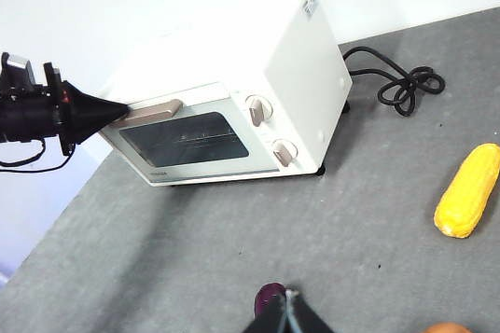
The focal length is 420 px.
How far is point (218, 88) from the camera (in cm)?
50.9
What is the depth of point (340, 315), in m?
0.473
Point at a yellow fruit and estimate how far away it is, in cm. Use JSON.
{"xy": [463, 202], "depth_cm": 44.4}
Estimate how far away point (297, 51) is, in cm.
54.1
